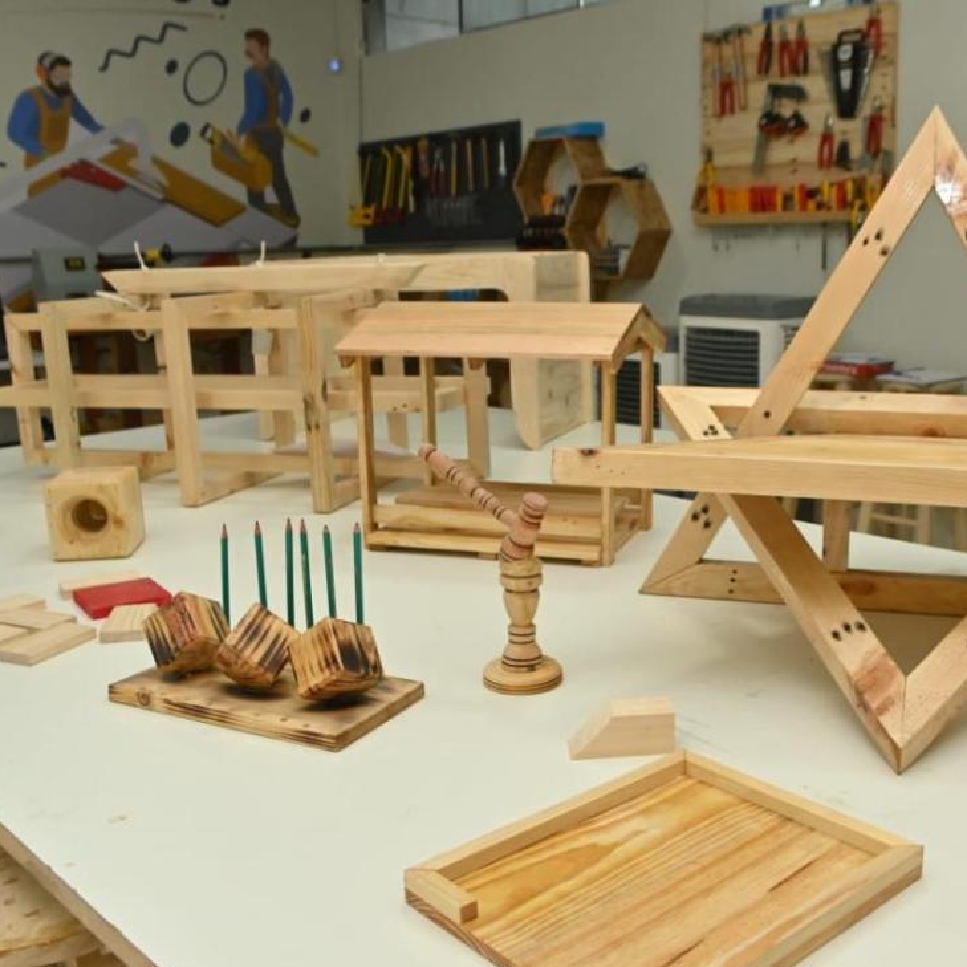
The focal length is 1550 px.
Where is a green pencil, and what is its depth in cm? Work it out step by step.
Location: (307, 572)
Edge pixels: (303, 520), (308, 629)
Apparent size = √((308 - 303)² + (629 - 520)²) = 109 px
Real size ≈ 12.5 cm
Distance = focal length · real size / apparent size = 1550 · 12.5 / 109 = 177.8 cm
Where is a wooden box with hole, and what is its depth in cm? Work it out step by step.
Location: (94, 512)
Edge pixels: (47, 532), (139, 494)
Apparent size = √((139 - 47)² + (532 - 494)²) = 100 px
Real size ≈ 15.0 cm
Distance = focal length · real size / apparent size = 1550 · 15.0 / 100 = 232.5 cm
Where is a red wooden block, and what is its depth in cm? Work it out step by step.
Location: (118, 596)
Edge pixels: (74, 601), (171, 593)
Apparent size = √((171 - 74)² + (601 - 593)²) = 97 px
Real size ≈ 13.1 cm
Distance = focal length · real size / apparent size = 1550 · 13.1 / 97 = 209.3 cm
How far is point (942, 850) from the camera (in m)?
1.450
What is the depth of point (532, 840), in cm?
144.2
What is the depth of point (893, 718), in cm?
161.3
